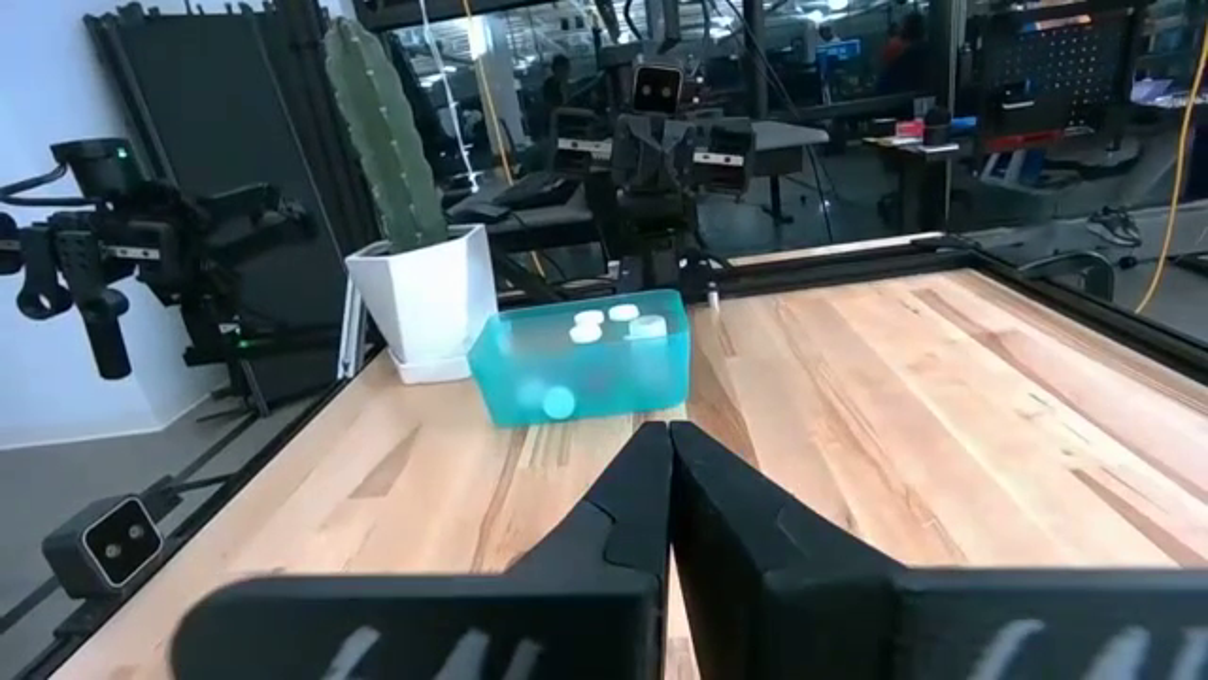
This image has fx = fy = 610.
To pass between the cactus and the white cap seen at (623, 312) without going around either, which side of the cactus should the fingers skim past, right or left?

right

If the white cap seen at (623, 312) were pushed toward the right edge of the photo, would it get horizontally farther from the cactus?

yes

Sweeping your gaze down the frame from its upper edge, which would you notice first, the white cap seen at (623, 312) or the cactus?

the cactus

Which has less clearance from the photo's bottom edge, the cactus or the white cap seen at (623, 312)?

the white cap

